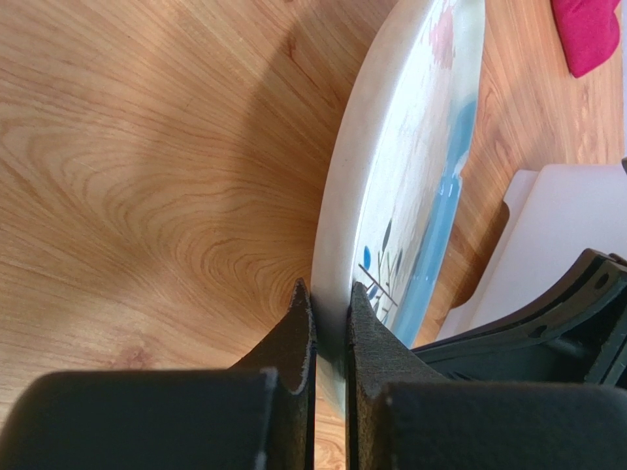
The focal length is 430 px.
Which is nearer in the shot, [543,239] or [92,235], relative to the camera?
[92,235]

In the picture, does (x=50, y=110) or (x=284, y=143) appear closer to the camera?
(x=50, y=110)

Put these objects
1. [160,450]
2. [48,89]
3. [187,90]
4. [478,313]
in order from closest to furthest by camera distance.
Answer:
[160,450] < [48,89] < [187,90] < [478,313]

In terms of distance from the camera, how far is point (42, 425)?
3.2 cm

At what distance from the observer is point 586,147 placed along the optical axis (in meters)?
0.57

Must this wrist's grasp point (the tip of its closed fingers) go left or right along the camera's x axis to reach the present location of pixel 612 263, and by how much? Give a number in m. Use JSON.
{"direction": "right", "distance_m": 0.116}

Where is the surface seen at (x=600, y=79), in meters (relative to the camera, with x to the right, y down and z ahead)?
(0.389, -0.211, 0.551)

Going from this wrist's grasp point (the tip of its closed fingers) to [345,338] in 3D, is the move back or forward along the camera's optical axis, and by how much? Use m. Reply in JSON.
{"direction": "back", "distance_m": 0.055}

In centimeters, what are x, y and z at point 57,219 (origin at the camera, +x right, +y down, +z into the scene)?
(-7.9, -0.5, 13.4)

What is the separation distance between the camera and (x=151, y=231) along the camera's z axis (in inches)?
6.16

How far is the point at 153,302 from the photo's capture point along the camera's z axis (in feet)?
0.54

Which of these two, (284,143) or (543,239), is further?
(543,239)

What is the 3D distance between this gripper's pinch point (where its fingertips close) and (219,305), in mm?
61

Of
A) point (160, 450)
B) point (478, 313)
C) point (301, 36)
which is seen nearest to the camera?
point (160, 450)

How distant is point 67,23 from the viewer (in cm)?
12.5

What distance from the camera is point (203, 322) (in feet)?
0.60

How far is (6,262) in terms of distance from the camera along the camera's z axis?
0.13 metres

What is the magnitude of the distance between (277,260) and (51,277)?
0.09 meters

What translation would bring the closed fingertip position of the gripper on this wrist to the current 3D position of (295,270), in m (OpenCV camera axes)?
(-0.016, -0.003, 0.065)

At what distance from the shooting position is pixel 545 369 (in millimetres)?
178

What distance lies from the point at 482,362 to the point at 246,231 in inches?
4.81

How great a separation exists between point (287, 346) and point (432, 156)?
0.17 metres

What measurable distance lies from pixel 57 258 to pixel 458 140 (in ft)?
0.72

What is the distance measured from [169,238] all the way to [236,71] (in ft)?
0.23

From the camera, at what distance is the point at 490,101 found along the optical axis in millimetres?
328

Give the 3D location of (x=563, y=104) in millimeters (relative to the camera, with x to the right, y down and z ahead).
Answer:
(281, -147, 459)

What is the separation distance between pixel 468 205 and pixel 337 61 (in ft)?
0.62
